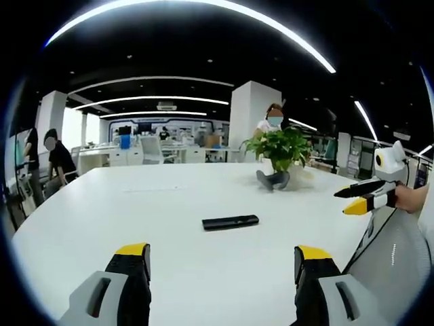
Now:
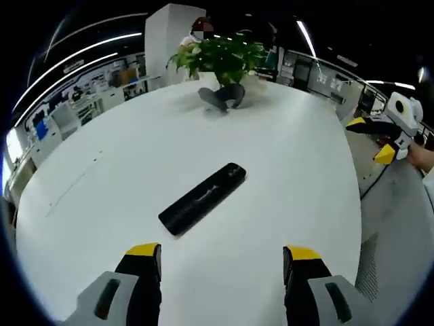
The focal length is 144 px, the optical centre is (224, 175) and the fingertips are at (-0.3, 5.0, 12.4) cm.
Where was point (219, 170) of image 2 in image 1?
[245, 215]
